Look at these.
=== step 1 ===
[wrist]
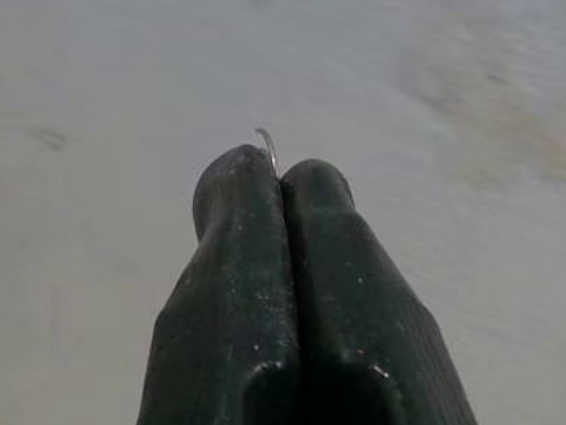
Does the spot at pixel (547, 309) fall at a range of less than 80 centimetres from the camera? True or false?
True
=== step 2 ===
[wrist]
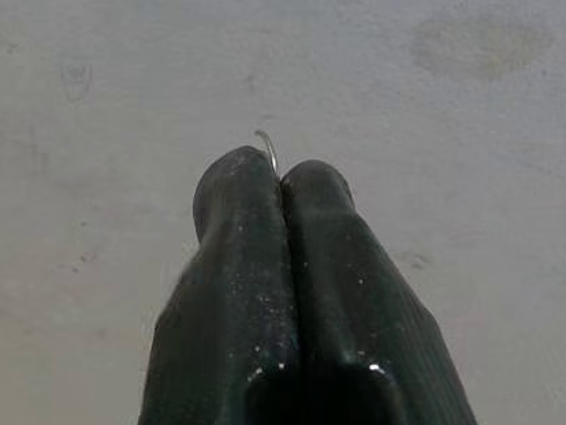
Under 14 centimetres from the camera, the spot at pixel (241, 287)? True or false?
True
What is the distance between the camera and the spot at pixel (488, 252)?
Approximately 43.9 centimetres
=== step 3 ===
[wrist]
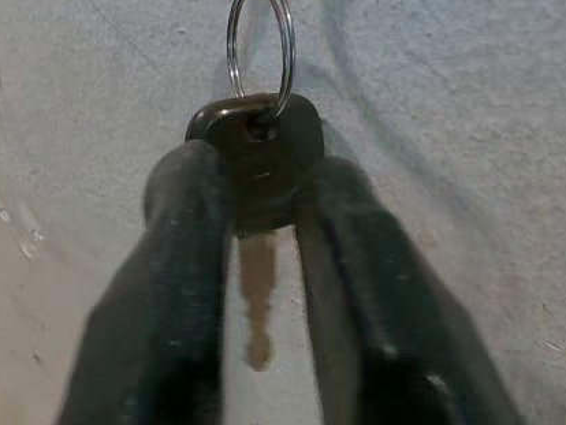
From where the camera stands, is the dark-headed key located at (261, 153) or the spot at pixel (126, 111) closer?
The dark-headed key located at (261, 153)
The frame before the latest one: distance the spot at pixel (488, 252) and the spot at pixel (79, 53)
Approximately 35.5 centimetres
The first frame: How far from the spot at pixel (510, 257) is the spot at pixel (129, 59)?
Approximately 26.8 centimetres
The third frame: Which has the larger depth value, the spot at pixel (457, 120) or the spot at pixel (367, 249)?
The spot at pixel (457, 120)
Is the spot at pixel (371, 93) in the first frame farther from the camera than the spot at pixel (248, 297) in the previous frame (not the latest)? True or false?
True
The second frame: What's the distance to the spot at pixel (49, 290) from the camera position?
Approximately 54.6 centimetres
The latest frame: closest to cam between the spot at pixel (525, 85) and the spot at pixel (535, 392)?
The spot at pixel (525, 85)
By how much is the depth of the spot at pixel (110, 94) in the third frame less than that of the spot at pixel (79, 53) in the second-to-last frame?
23.9 centimetres
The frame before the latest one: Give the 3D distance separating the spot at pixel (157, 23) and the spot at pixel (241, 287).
Approximately 37.7 centimetres
